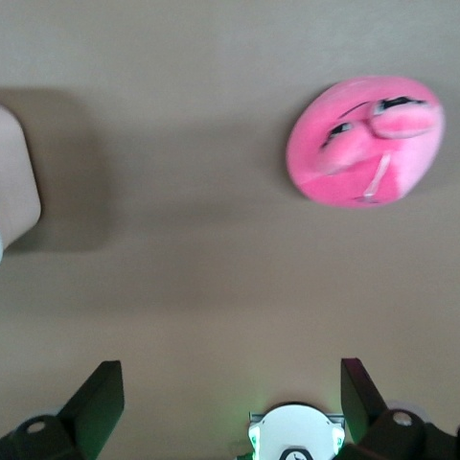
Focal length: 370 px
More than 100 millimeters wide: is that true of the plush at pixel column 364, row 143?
yes
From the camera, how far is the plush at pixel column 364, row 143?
34.6 centimeters
